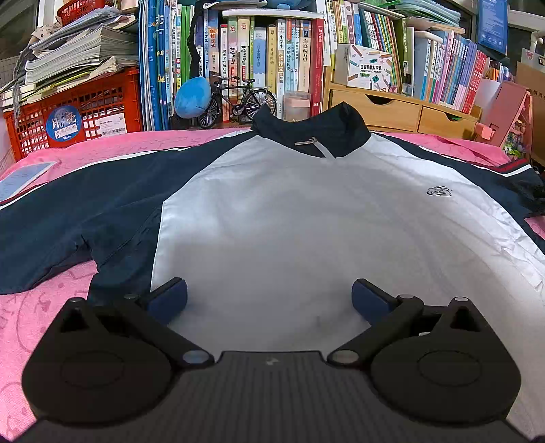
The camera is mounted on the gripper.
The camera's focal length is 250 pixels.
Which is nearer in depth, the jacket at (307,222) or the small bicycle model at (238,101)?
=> I'd say the jacket.
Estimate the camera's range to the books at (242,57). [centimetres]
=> Maybe 41.1 centimetres.
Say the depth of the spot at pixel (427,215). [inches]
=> Somewhere near 8.1 inches.
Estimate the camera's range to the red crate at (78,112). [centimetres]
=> I'd say 35.2 centimetres.
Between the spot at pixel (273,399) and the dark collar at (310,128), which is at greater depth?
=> Farther: the dark collar at (310,128)
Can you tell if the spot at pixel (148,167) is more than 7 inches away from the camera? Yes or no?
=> Yes.
